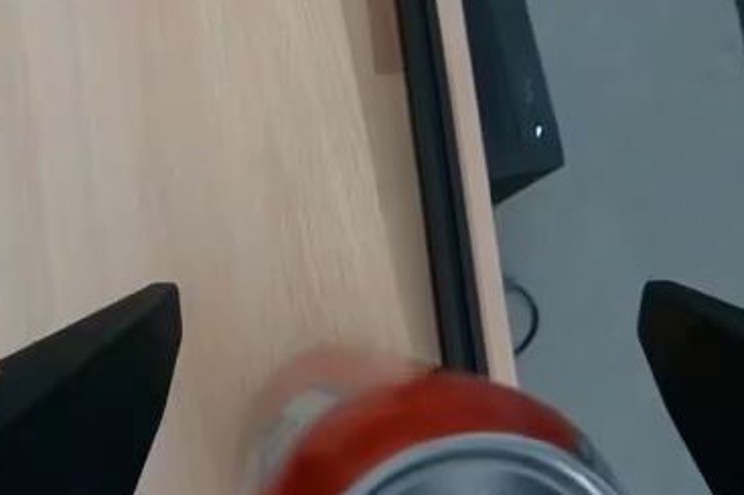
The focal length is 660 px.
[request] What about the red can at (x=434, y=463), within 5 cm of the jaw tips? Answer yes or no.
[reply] Yes
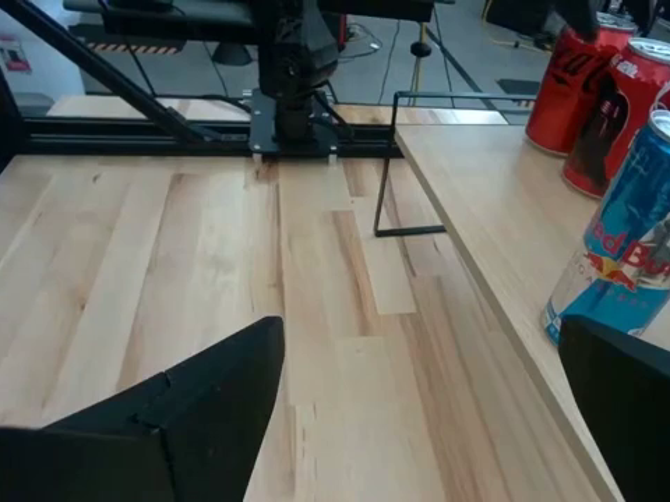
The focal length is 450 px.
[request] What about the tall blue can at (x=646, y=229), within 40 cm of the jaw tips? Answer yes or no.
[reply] Yes
